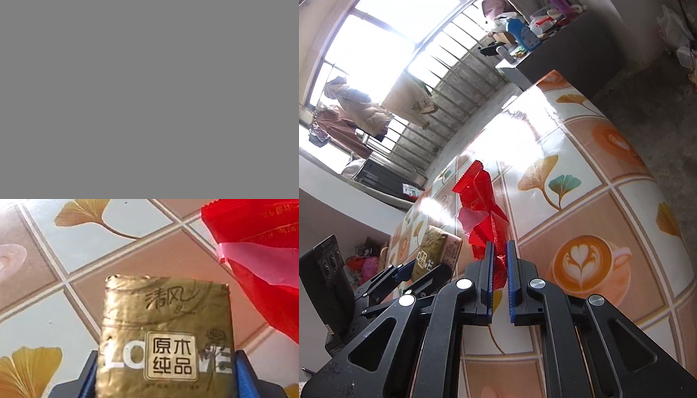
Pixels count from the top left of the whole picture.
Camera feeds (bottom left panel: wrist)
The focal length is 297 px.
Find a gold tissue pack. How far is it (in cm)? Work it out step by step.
Location: (166, 368)
Edges: (97, 365), (233, 373)
Size in pixels = √((233 - 97)² + (373 - 365)²) = 136 px
True size ≈ 4.8 cm
Depth = focal length · true size / size in pixels = 297 · 4.8 / 136 = 10.5 cm
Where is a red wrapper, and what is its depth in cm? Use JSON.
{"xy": [283, 272], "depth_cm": 13.3}
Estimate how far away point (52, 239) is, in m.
0.200
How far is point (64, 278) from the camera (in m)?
0.181
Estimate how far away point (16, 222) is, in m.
0.209
